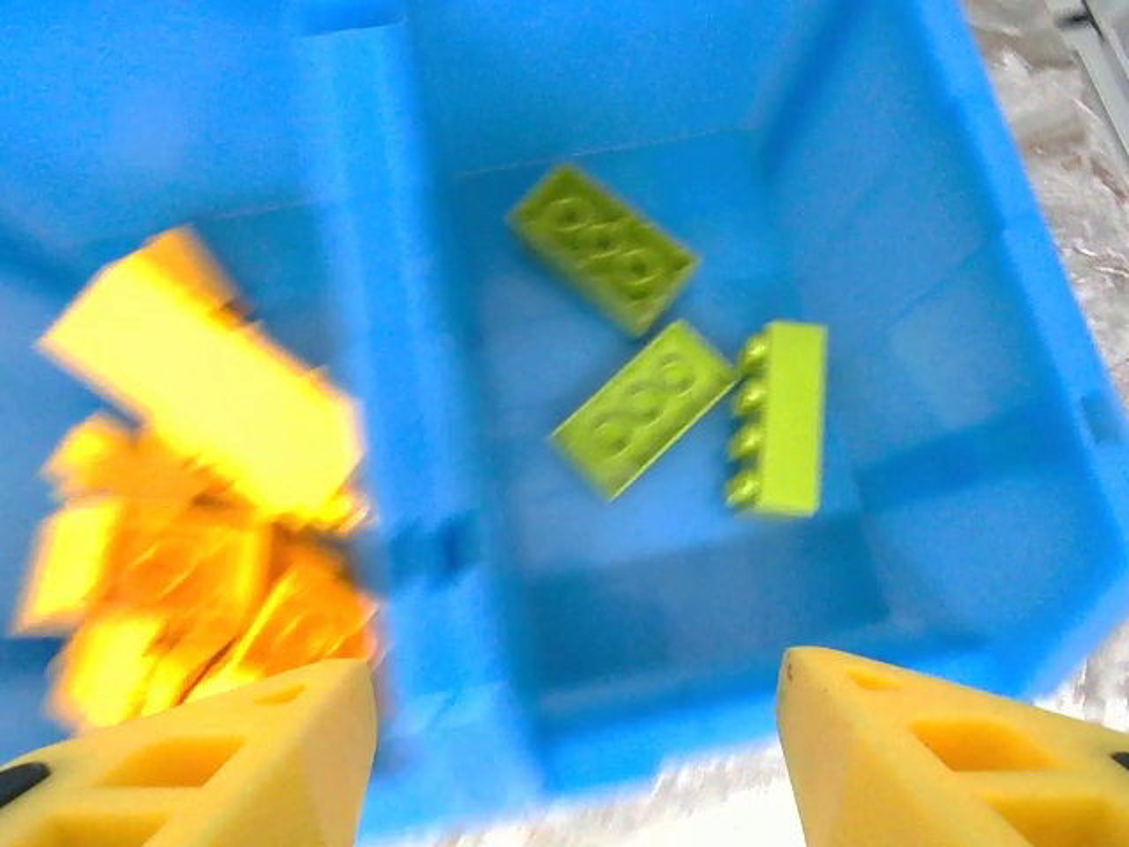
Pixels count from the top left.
Measured point to point, the green brick at (618, 256) and the blue bin at (583, 643) are 13.9 centimetres apart.
A grasp on the green brick at (618, 256) requires a jaw opening of about 3.5 centimetres.
Based on the photo, the length of the green brick at (618, 256) is estimated at 6.7 centimetres.
